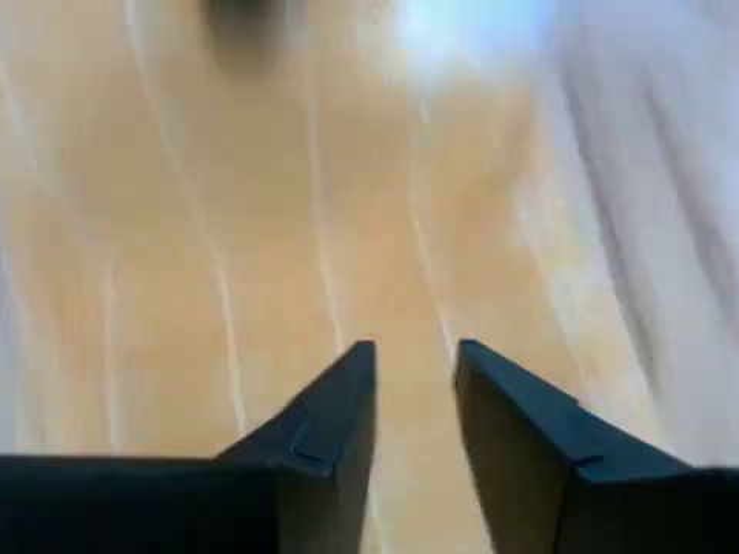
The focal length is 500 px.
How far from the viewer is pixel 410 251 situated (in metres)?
0.178

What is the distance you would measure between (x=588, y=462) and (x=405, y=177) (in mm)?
145

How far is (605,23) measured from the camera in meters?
0.216

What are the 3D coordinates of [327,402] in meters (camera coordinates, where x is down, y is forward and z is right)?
(0.019, 0.075, -0.006)

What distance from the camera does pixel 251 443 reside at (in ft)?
0.207

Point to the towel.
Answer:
(250, 231)

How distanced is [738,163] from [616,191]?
0.156 ft

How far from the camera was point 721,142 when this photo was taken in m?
0.189

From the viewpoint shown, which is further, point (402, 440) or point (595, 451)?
point (402, 440)

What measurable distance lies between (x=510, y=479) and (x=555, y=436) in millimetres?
18

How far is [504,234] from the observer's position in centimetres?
17.9

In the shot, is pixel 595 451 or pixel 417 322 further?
pixel 417 322

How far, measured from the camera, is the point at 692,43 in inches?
8.24

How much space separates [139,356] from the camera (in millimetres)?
161

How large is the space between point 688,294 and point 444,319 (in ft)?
0.266

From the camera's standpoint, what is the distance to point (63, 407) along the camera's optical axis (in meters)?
0.154

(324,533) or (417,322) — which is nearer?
(324,533)

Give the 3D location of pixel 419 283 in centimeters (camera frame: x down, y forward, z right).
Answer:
(0.2, 17.2, 1.7)
